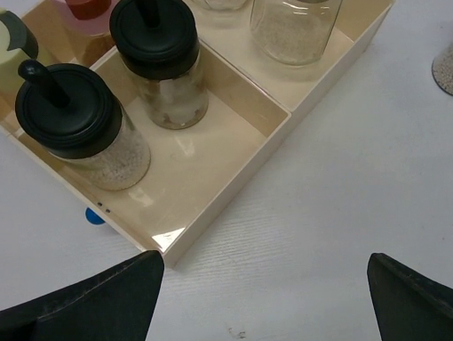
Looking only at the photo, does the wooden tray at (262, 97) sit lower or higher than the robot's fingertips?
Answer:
Higher.
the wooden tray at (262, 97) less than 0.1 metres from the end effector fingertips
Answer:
No.
